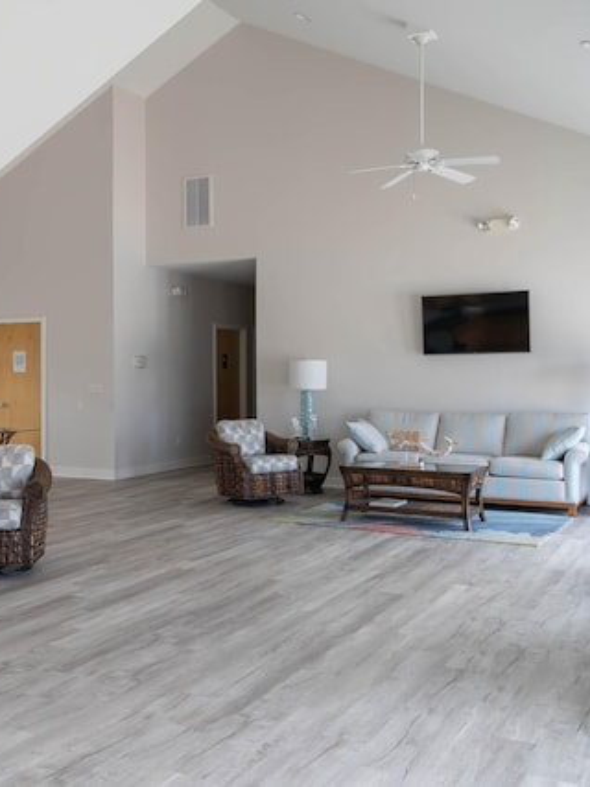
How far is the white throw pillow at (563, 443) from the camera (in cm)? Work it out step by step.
Endpoints: (542, 459), (582, 426)
True size ≈ 46.9 cm
Size in pixels = √((582 - 542)² + (459 - 426)²) = 52 px
Focal length ≈ 850 px
Depth = focal length · true size / size in pixels = 850 · 46.9 / 52 = 766.6 cm
